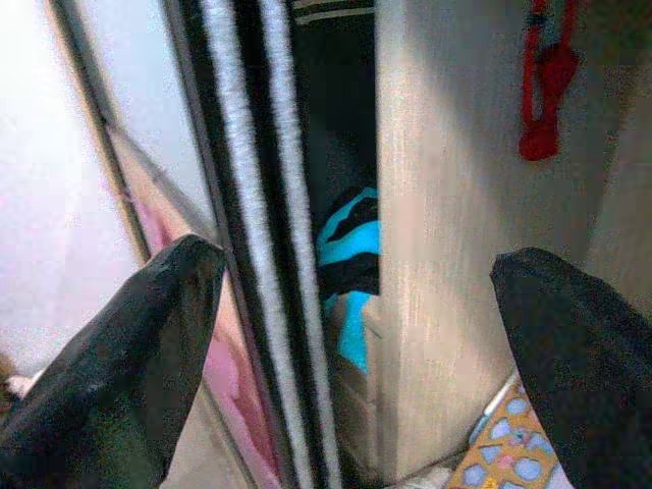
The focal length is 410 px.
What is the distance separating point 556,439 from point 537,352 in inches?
0.62

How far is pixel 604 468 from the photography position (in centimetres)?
6.5

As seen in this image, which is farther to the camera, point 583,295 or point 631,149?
point 631,149

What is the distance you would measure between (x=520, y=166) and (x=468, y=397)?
31.2cm

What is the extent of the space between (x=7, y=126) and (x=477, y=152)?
88.4 cm

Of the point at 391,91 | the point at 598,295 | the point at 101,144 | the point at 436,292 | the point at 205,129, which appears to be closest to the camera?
the point at 598,295

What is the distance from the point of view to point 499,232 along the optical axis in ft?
1.383

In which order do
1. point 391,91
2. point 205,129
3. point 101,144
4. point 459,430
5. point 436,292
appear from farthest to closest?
point 101,144 → point 459,430 → point 436,292 → point 391,91 → point 205,129

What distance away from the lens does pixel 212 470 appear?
0.841 m

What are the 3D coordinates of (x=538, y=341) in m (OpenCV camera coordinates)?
(0.042, 0.020, 0.082)

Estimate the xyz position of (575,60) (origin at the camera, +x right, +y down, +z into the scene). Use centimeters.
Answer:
(20.7, -15.1, 34.4)

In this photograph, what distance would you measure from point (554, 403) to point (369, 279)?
13.91 inches

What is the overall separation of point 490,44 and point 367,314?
26.4 centimetres

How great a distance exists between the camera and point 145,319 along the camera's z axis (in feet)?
0.208

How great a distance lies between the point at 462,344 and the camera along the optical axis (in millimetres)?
476

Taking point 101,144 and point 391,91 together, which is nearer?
point 391,91

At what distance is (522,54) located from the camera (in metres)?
0.326

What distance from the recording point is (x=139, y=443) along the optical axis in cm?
6.2

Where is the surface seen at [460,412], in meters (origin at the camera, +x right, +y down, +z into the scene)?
(0.176, 0.225, 0.541)

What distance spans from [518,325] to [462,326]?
0.391 metres

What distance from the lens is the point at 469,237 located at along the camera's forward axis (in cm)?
39.9

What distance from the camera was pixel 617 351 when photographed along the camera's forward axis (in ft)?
0.202

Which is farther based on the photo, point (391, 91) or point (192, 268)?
point (391, 91)
